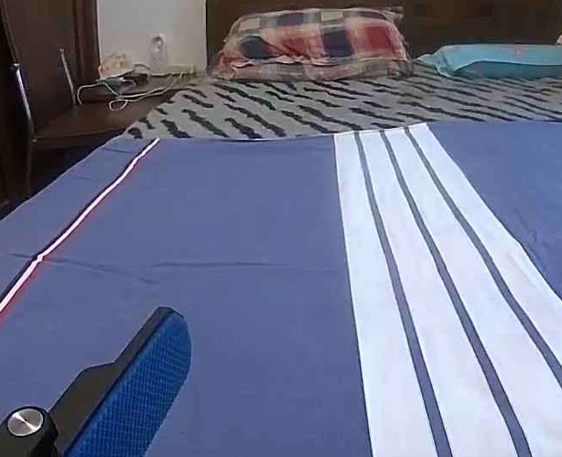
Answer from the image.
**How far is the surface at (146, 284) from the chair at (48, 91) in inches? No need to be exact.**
~56 inches

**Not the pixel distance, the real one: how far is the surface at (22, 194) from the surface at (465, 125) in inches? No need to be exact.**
Approximately 57 inches.

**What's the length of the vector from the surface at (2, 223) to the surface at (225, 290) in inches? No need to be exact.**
I get 16 inches.

